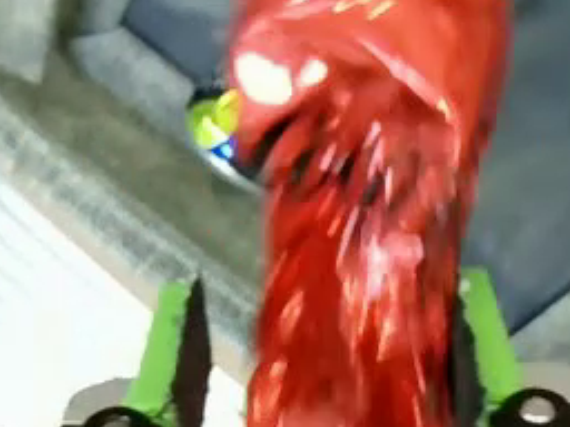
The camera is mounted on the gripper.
Query: From the camera's point of view, is the point at column 366, row 70 more than 0.2 m away? True or false?
Result: False
Query: what is distance of the point at column 513, row 219 to the camera
Report lengths in m.
Result: 0.31 m
Query: i need the depth for the point at column 517, row 201
Report lengths in m.
Result: 0.30 m
